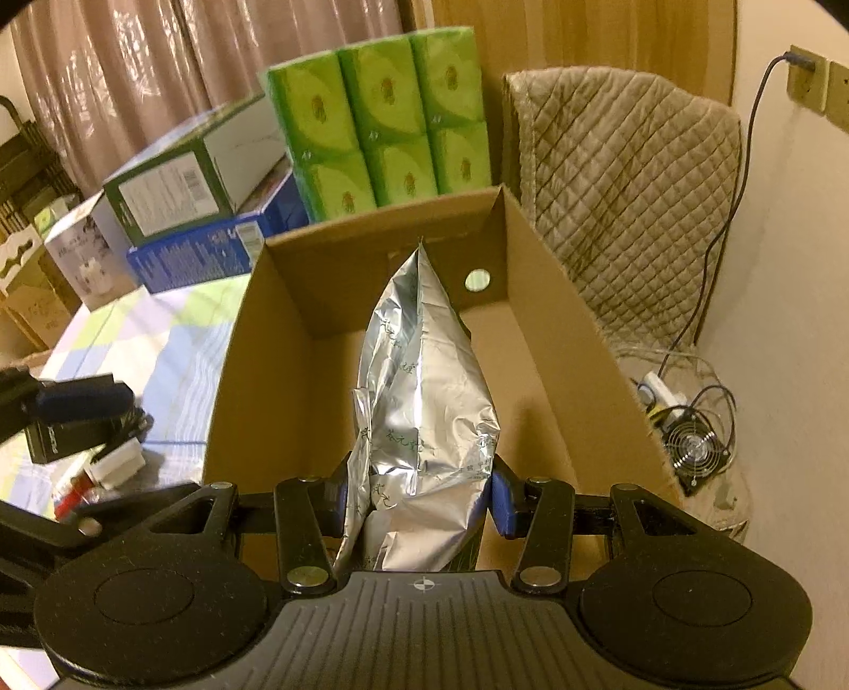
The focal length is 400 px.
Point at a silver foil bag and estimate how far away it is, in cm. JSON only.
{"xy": [419, 460], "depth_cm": 12.2}
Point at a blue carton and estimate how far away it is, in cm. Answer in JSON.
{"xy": [225, 248], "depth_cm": 48.2}
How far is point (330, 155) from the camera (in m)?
0.409
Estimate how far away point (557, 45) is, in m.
0.405
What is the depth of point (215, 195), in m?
0.421
